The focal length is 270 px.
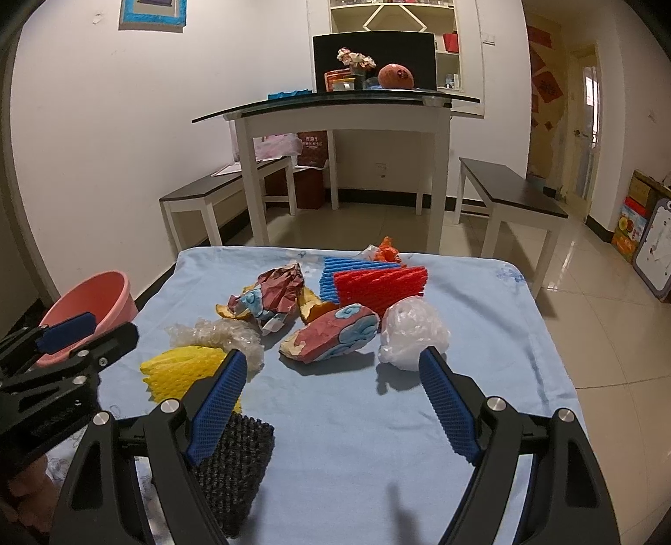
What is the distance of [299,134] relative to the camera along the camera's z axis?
167.5 centimetres

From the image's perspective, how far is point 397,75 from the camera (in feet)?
1.550

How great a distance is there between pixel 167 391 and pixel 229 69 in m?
1.850

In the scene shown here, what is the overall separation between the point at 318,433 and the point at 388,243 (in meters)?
0.243

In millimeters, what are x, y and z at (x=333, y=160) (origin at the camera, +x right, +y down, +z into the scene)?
(-11, -769, 1724)

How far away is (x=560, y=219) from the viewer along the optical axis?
68.6 centimetres

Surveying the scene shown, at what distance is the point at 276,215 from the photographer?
6.233 ft

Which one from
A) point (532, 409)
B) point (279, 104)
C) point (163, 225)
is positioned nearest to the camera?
point (532, 409)

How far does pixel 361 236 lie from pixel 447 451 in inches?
57.05

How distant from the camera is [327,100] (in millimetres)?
607

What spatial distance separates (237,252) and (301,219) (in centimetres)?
143.5

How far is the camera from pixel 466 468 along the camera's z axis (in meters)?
0.140

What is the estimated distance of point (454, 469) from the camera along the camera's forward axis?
141 mm

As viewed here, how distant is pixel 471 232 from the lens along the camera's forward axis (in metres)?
1.556

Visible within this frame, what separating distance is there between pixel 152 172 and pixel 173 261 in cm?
46.6

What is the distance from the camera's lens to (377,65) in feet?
3.934

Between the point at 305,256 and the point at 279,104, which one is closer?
the point at 305,256

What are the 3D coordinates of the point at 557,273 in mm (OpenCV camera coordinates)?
(1292, -9, 1157)

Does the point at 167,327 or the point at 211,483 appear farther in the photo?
the point at 167,327

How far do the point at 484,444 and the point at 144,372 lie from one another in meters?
0.281

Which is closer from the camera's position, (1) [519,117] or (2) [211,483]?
(2) [211,483]

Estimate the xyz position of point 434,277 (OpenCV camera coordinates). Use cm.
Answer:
(12.9, 0.6, 33.1)

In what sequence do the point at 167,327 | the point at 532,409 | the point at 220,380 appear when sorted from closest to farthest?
the point at 220,380, the point at 532,409, the point at 167,327
